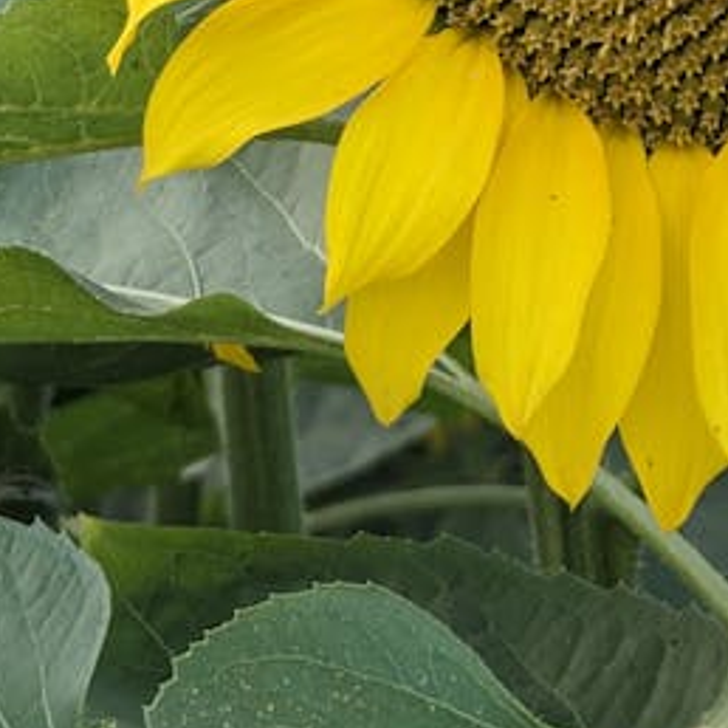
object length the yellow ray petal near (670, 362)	7.2 centimetres.
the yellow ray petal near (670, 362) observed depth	103.0 centimetres.
